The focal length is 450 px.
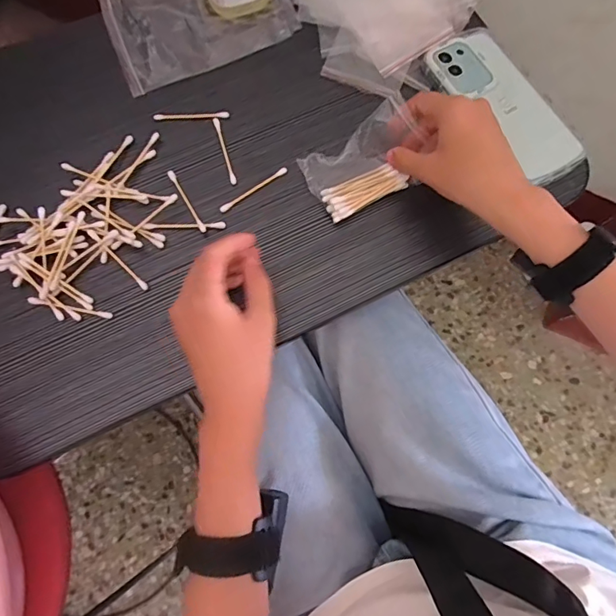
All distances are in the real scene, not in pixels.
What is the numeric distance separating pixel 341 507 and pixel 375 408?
0.09 m

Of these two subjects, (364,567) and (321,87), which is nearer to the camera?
(364,567)

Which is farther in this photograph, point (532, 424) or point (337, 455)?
point (532, 424)

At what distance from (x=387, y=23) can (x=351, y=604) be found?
506mm

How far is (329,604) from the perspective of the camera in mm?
347

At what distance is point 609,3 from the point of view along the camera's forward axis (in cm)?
51.8

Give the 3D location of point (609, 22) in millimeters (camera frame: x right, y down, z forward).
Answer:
(361, -342, 534)

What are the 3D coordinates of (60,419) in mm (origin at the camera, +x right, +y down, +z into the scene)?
(-188, 85, 338)

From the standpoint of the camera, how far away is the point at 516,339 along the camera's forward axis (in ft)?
2.87

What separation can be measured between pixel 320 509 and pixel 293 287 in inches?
7.39

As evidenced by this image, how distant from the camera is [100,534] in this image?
30.32 inches

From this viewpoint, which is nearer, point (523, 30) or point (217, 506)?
point (217, 506)

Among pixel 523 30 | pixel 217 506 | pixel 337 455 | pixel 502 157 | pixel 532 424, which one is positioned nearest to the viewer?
pixel 217 506

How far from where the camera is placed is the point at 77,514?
0.77 meters

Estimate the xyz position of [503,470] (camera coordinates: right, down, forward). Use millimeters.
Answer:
(167, 139, 380)

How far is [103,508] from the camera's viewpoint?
78.5 centimetres

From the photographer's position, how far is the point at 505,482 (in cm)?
37.8

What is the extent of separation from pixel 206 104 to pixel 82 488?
27.61 inches

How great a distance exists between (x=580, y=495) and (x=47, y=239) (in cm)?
90.6

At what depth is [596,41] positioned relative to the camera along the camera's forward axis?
1.833 feet

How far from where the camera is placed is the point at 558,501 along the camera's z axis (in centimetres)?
39.1

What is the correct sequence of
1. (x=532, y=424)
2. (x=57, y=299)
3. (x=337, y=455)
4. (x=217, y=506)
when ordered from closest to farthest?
(x=217, y=506), (x=57, y=299), (x=337, y=455), (x=532, y=424)

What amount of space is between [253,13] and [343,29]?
0.10m
